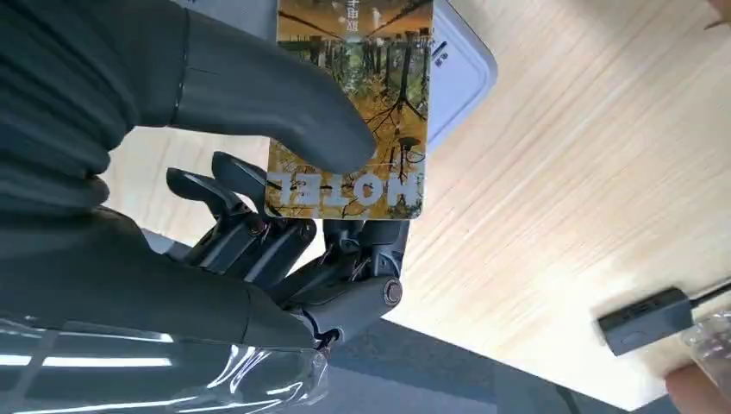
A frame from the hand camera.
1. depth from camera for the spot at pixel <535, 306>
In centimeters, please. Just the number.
31.1
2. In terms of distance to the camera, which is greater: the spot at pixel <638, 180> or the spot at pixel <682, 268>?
spot at pixel <682, 268>
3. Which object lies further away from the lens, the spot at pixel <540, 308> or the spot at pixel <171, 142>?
spot at pixel <540, 308>
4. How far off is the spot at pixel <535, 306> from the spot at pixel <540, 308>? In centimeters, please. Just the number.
0.7
